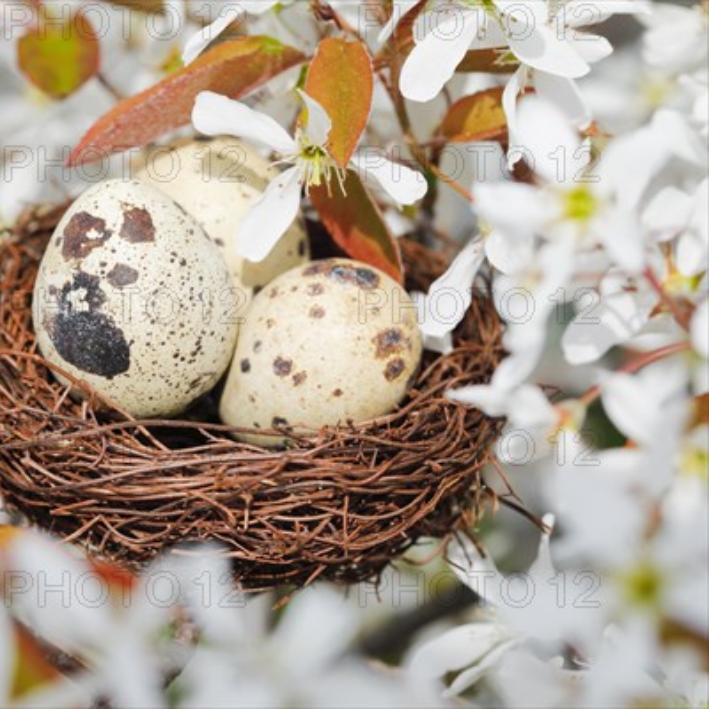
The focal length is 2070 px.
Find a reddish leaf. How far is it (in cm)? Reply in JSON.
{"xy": [183, 93], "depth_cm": 29.1}
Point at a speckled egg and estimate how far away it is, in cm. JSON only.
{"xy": [135, 300], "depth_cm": 28.5}
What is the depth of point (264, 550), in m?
0.276
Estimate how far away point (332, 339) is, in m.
0.287
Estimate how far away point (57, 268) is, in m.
0.288
